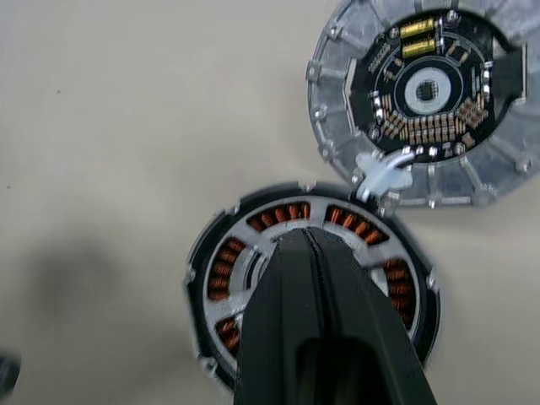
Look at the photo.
I need to know which is nearer the camera, pixel (425, 180) or pixel (258, 332).
Pixel (258, 332)

What's the camera depth reading for pixel (385, 132), in centimeters? A rough figure will do.
13 centimetres

What's the depth to pixel (434, 72), in centimeters? A rough figure will do.
12 centimetres

From the camera's point of view, is pixel (454, 161) or pixel (294, 280) farther away?
Pixel (454, 161)

Camera distance of pixel (272, 234), in centimeters? A rough figure will do.
14 centimetres

distance from pixel (258, 332) to pixel (454, 161), in centimeters? A rough figure will do.
10 centimetres

